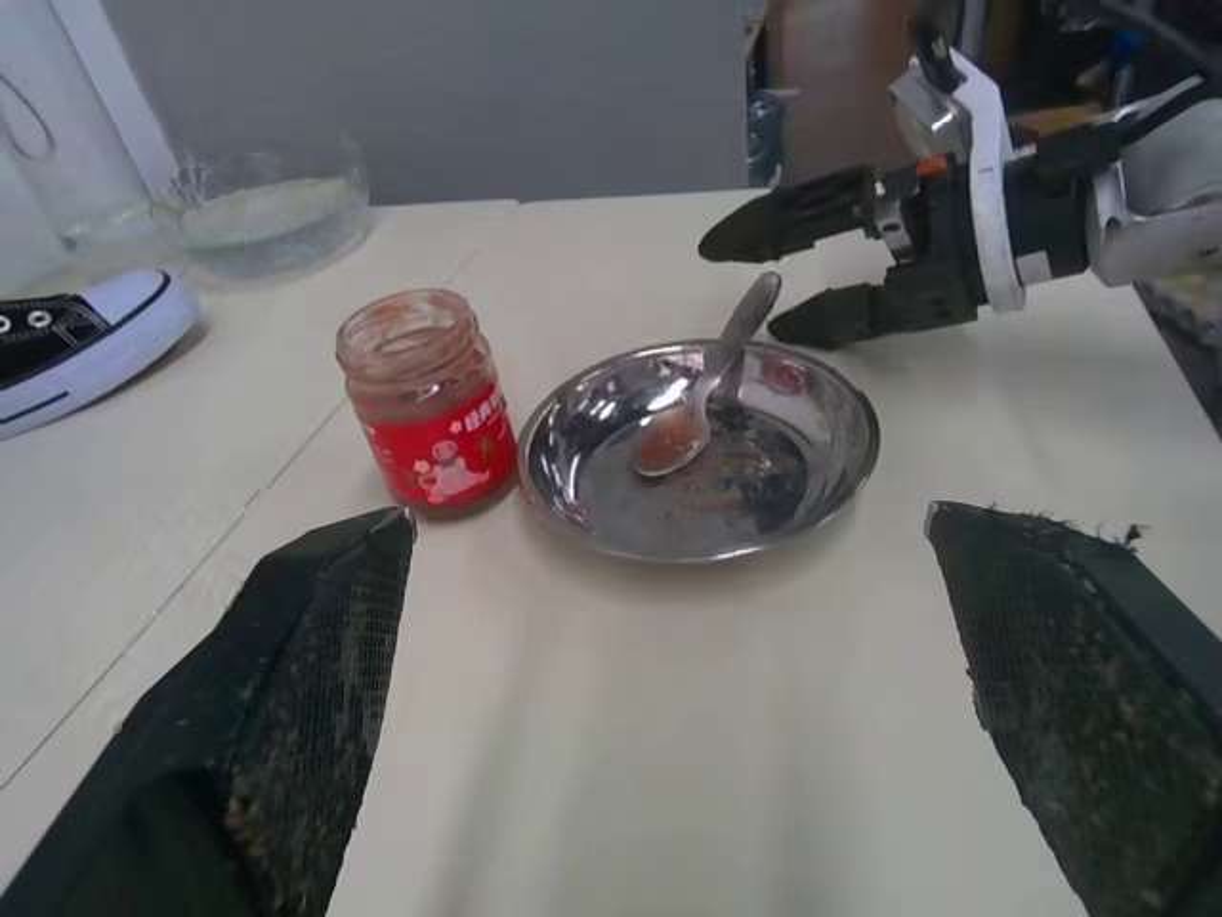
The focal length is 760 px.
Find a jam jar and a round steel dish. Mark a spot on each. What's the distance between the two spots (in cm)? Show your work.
Jam jar: pixel (430, 400), depth ≈ 27.6 cm
Round steel dish: pixel (802, 470), depth ≈ 29.3 cm
Gap in the image plane ≈ 14.2 cm
Depth gap = 29.3 - 27.6 = 1.7 cm
Distance = √(gap in the image plane² + depth gap²) = √(14.2² + 1.7²) = 14.3 cm
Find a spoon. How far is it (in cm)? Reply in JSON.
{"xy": [713, 377], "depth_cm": 33.4}
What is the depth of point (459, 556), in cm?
30.0
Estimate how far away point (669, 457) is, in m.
0.313
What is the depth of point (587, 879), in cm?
19.6
